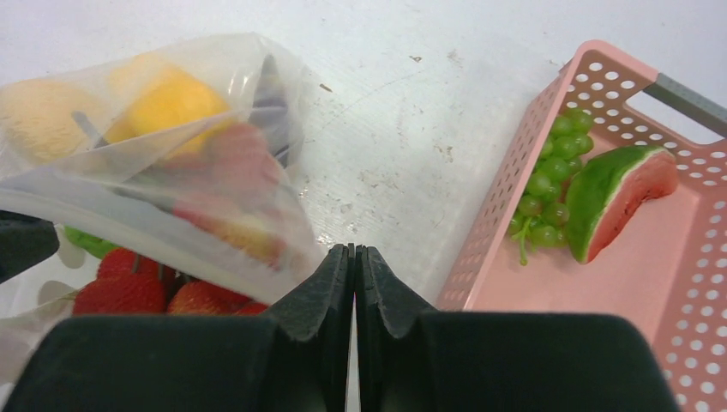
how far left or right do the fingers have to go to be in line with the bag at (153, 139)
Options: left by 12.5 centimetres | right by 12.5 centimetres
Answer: left by 12.5 centimetres
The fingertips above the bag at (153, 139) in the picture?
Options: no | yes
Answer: no
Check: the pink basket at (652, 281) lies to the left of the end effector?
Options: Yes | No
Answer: No
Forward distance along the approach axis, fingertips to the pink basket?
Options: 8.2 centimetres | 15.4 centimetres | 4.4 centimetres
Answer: 8.2 centimetres
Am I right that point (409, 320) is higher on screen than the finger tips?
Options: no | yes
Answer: no
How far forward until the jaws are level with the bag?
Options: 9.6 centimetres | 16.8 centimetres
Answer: 9.6 centimetres
